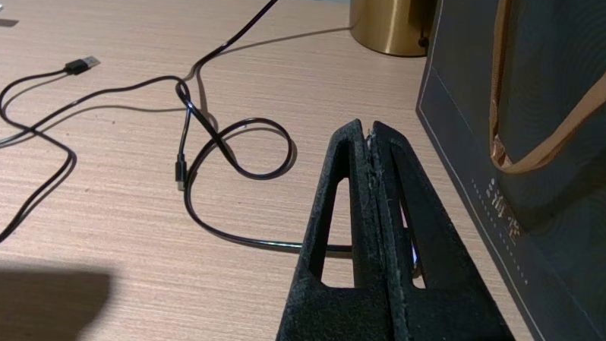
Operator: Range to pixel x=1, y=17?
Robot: 57.2 cm.
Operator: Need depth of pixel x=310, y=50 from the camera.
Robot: 52.6 cm.
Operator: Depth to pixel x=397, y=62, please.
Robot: 51.2 cm.
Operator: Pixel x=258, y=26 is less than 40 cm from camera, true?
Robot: No.
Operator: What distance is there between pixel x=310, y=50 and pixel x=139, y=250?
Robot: 28.6 cm.
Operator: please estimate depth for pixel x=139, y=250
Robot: 34.5 cm.
